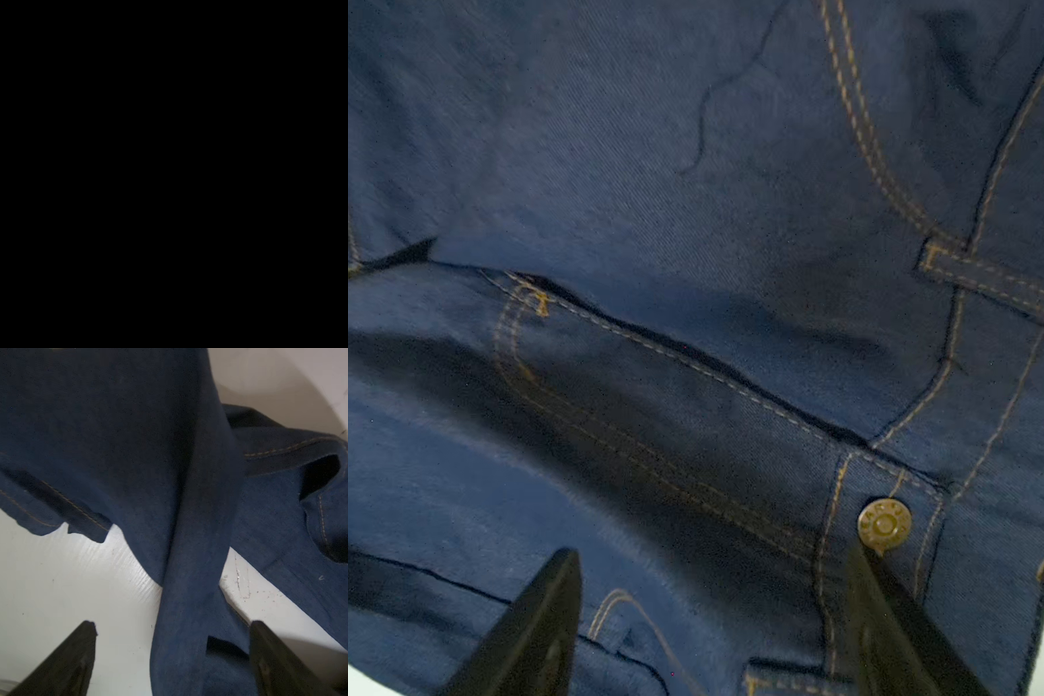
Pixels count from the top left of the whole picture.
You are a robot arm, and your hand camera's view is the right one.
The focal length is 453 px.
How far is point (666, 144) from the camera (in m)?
0.131
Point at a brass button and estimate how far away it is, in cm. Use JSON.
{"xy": [883, 524], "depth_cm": 17.0}
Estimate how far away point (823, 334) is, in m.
0.163
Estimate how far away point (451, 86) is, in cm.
21.3
